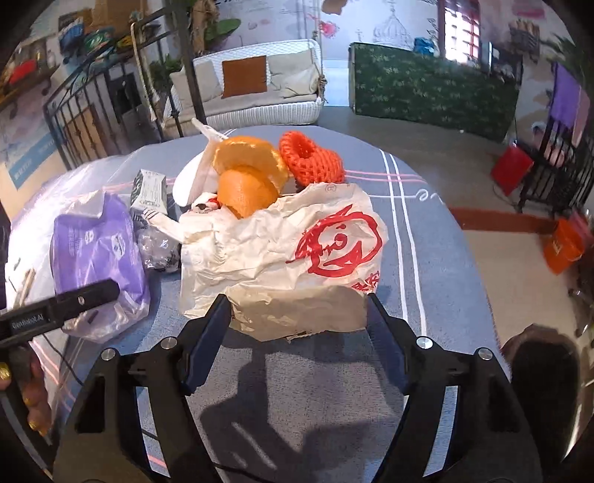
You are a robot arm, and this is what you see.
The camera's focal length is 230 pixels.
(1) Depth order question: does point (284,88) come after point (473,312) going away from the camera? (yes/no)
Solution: Yes.
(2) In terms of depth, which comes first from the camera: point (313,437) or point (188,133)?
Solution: Point (313,437).
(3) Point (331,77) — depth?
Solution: 1977 millimetres.
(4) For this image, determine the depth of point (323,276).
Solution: 112 millimetres.
